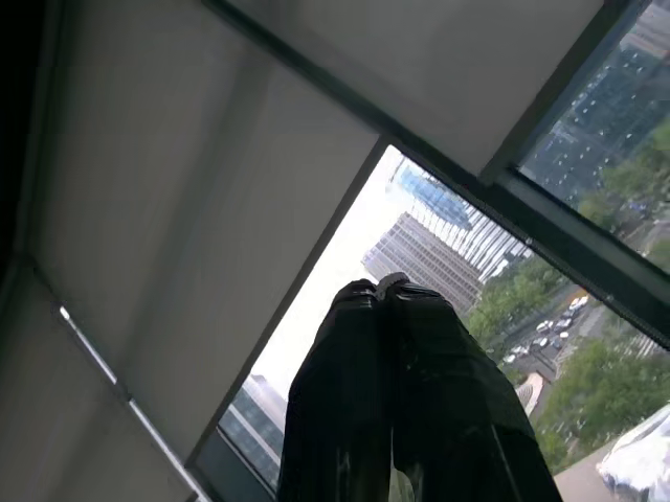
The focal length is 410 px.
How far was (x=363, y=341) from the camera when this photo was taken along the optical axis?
73 mm

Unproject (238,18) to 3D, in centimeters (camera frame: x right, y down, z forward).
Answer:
(-19.0, -48.4, 84.5)

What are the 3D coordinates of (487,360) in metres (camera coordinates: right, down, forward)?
(0.025, 0.018, 0.067)

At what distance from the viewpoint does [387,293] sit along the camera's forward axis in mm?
86

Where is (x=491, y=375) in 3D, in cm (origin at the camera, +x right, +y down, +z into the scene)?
(2.5, 1.9, 6.3)

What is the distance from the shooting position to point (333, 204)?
850 millimetres

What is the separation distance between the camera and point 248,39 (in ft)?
2.794

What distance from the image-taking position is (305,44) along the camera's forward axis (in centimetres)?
81.2

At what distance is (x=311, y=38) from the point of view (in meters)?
0.807

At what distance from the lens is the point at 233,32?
0.864 meters

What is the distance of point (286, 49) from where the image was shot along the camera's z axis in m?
0.824

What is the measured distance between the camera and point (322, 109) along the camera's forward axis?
824mm
